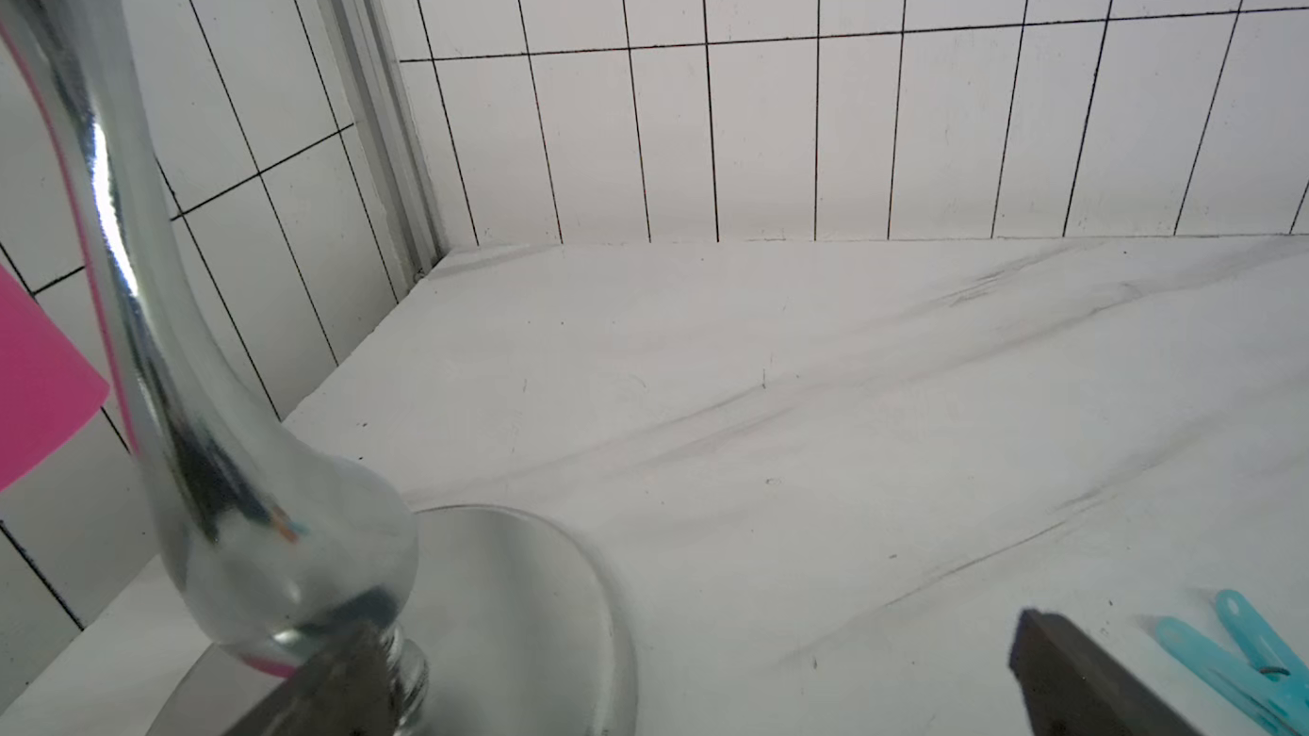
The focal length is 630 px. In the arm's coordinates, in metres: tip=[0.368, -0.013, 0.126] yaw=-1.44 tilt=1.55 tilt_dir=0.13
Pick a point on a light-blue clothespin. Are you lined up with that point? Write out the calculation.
Light-blue clothespin: pixel (1270, 687)
Going straight down, the gripper lands: below the image
Offset right in the image ≈ 0.167 m
Offset up in the image ≈ 0.053 m
Image right, in the arm's axes = (cos(yaw), sin(yaw)) = (cos(-1.44), sin(-1.44)) = (0.130, -0.991)
Image up, in the arm's axes = (-sin(yaw), cos(yaw)) = (0.991, 0.130)
Move = offset right × image right + offset up × image up = 0.167 × (0.130, -0.991) + 0.053 × (0.991, 0.130) = (0.074, -0.159) m
New position = tip + move = (0.368, -0.013) + (0.074, -0.159) = (0.442, -0.172) m
Length of the move = √(0.074² + (-0.159)²) = 0.175 m
Lined up (within 0.02 m)? 0.175 ≥ 0.02, so no
